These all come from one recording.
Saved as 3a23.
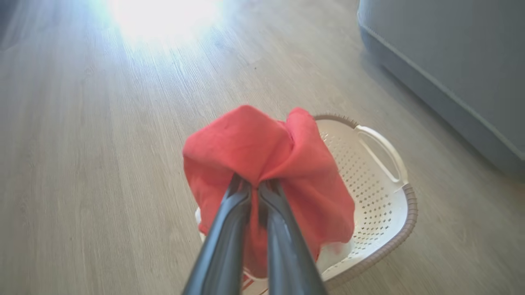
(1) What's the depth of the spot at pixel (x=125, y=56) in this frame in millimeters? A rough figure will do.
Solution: 796
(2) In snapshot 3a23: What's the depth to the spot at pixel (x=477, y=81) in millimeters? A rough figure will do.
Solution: 334
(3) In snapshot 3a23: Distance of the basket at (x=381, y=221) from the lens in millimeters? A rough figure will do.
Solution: 322
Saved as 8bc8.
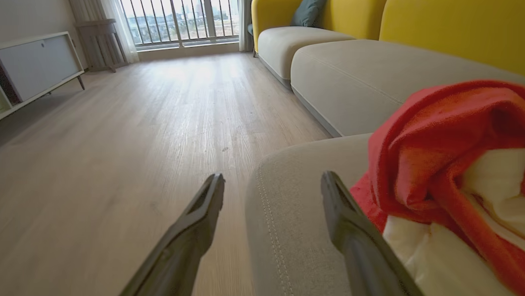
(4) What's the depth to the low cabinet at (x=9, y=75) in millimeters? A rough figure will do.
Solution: 1444
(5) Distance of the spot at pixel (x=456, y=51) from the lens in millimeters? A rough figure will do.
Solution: 986
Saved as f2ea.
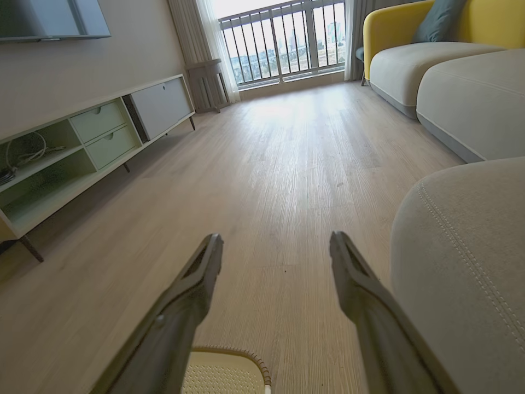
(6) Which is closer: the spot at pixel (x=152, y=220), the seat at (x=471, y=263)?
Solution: seat at (x=471, y=263)
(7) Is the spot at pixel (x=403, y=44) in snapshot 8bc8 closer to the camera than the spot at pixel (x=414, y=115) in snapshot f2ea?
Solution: Yes.
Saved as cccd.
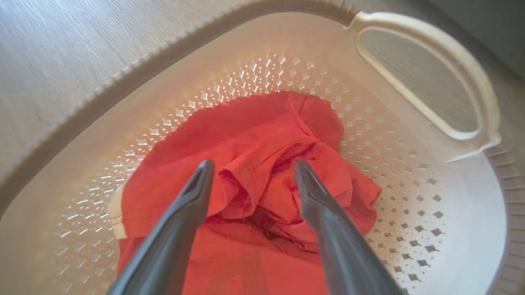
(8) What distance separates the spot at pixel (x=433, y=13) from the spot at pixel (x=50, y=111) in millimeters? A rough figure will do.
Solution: 595
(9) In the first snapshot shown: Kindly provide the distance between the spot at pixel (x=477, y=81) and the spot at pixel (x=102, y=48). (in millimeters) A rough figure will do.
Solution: 1221
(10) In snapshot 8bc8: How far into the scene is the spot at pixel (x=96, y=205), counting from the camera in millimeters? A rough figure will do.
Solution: 912
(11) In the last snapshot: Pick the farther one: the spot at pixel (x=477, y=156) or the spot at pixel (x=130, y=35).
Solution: spot at pixel (x=130, y=35)
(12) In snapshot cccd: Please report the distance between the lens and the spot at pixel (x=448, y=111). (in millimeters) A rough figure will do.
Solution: 300
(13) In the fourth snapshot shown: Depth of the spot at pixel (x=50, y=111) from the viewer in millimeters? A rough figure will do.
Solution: 292
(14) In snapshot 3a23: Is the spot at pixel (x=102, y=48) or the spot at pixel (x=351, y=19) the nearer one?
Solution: spot at pixel (x=351, y=19)
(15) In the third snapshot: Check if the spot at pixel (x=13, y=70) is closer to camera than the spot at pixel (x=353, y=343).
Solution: No.
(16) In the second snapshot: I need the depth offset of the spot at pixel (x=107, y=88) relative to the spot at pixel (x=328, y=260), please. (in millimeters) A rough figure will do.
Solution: 2006
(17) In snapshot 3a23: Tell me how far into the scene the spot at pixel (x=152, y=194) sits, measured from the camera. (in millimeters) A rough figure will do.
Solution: 512
